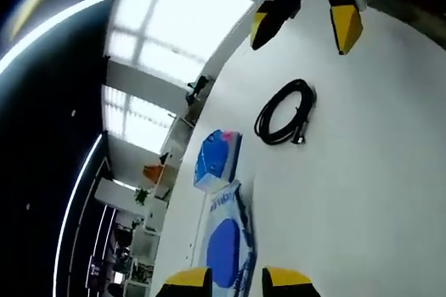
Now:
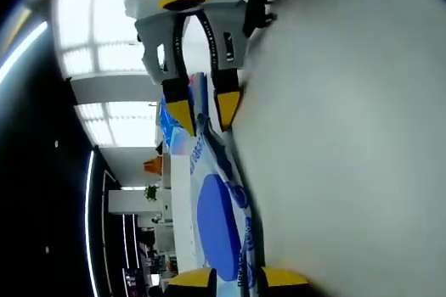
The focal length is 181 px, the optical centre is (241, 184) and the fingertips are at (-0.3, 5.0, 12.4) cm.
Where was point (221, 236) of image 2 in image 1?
[225, 262]
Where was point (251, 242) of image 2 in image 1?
[249, 265]
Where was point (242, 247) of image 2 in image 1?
[240, 268]
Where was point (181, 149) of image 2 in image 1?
[205, 186]
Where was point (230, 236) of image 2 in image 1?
[233, 263]
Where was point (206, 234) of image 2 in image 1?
[212, 262]
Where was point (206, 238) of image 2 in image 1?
[212, 264]
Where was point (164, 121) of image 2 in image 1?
[202, 165]
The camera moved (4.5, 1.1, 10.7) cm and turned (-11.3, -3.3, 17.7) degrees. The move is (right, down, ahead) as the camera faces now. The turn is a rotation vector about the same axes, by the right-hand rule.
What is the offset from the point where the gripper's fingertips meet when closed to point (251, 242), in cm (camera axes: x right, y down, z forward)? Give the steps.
In image 1: (249, 265)
Lens distortion: too large to triangulate
Estimated depth ~ 13.2 cm
Right of the camera ~ 0.7 cm
Down from the camera ~ 4.4 cm
Offset = (right, down, depth) - fingertips = (0.7, 4.4, 13.2) - (-0.3, 5.0, 12.4) = (1.0, -0.6, 0.8) cm
Would closing now pinch that exact spot? maybe
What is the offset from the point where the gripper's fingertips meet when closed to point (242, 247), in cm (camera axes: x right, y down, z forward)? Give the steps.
In image 1: (240, 268)
Lens distortion: too large to triangulate
Estimated depth ~ 14.0 cm
Right of the camera ~ 0.1 cm
Down from the camera ~ 5.1 cm
Offset = (right, down, depth) - fingertips = (0.1, 5.1, 14.0) - (-0.3, 5.0, 12.4) = (0.4, 0.1, 1.6) cm
Would closing now pinch that exact spot? no
